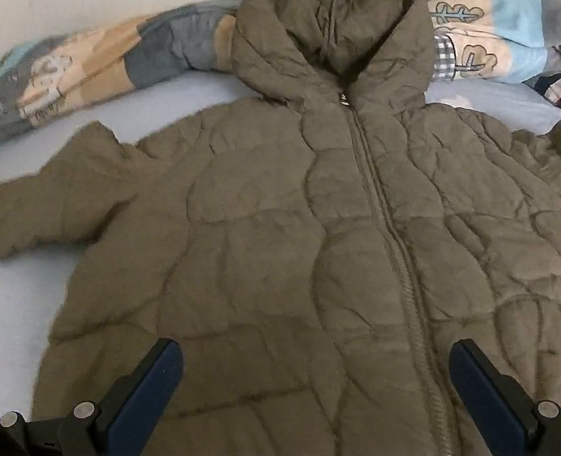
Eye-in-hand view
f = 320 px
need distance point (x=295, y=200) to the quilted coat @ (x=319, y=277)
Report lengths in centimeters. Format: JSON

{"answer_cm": 7.9}

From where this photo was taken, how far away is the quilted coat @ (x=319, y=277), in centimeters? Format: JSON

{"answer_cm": 18.9}

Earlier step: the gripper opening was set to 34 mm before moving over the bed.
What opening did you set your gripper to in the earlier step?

34 mm

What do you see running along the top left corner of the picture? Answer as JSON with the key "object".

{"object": "patchwork fabric in grey, peach and other muted colours"}

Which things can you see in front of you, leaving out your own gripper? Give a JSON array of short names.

["olive-brown quilted jacket", "patterned patchwork fabric", "pale surface"]

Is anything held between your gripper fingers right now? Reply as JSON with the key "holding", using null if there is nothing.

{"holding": null}

